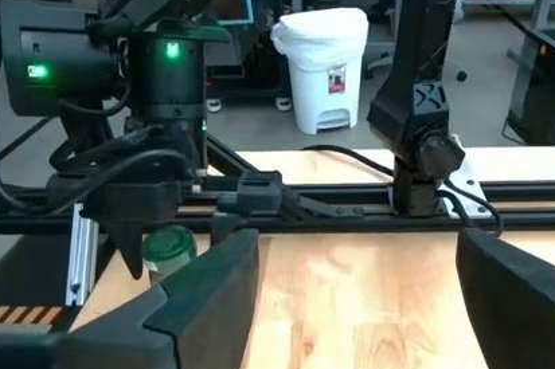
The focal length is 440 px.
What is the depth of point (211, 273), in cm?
7.9
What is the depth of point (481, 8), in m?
4.283
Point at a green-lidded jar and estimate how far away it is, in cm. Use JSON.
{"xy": [169, 243], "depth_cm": 36.5}
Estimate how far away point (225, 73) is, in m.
2.750
